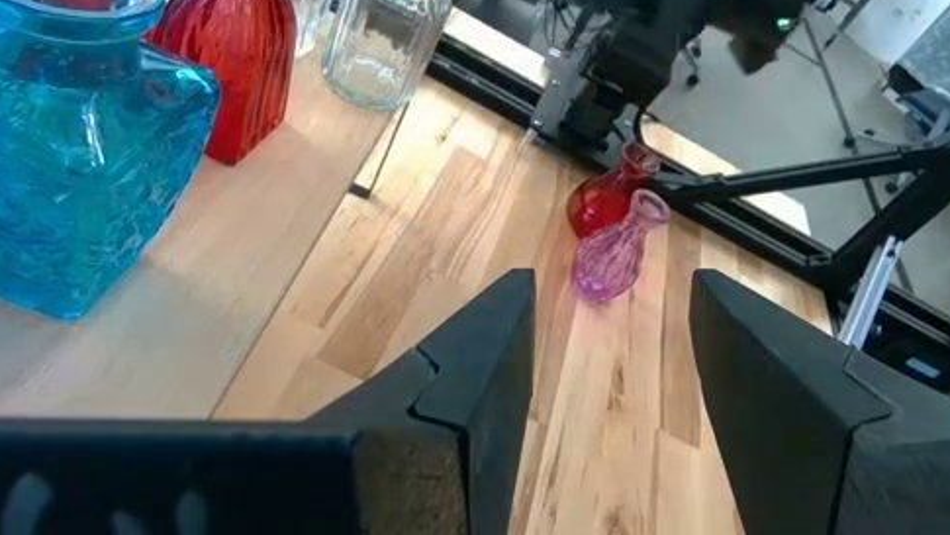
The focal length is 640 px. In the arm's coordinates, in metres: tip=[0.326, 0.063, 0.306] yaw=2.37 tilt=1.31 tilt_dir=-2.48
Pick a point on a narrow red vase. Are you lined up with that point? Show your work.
Narrow red vase: pixel (228, 24)
Going straight down, the gripper lands: below the picture
Gap right in the picture ≈ -0.128 m
Gap up in the picture ≈ 0.184 m
Picture right, in the arm's axes = (cos(yaw), sin(yaw)) = (cos(2.37), sin(2.37)) = (-0.717, 0.697)
Picture up, in the arm's axes = (-sin(yaw), cos(yaw)) = (-0.697, -0.717)
Move = gap right × picture right + gap up × picture up = -0.128 × (-0.717, 0.697) + 0.184 × (-0.697, -0.717) = (-0.036, -0.221) m
Goal = tip + move = (0.326, 0.063) + (-0.036, -0.221) = (0.290, -0.158) m
Distance to move = √((-0.036)² + (-0.221)²) = 0.224 m
Lined up (within 0.02 m)? 0.224 ≥ 0.02, so no
